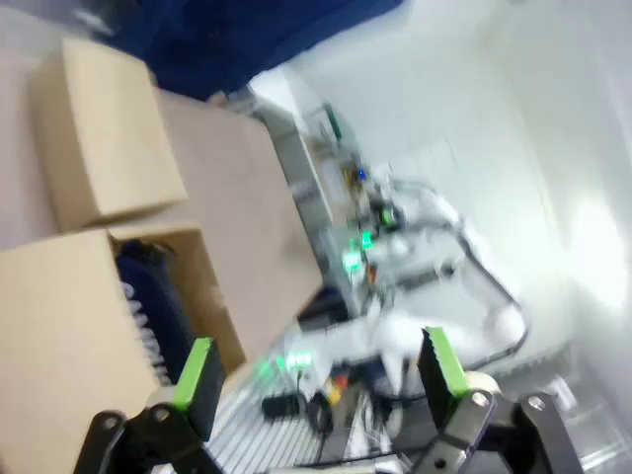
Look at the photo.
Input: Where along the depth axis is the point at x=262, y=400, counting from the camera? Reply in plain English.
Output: That's 0.87 meters.
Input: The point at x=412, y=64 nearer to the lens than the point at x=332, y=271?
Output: No
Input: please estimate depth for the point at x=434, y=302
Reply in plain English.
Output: It's about 3.23 meters away.
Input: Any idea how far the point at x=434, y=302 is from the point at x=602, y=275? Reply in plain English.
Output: My estimate is 1.62 meters.
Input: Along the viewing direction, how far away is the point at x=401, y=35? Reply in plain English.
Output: I'd say 2.95 meters.
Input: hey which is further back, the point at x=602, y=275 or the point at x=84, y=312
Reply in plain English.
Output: The point at x=602, y=275 lies farther out.
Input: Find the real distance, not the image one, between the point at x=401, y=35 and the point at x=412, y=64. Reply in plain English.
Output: About 0.41 meters apart.
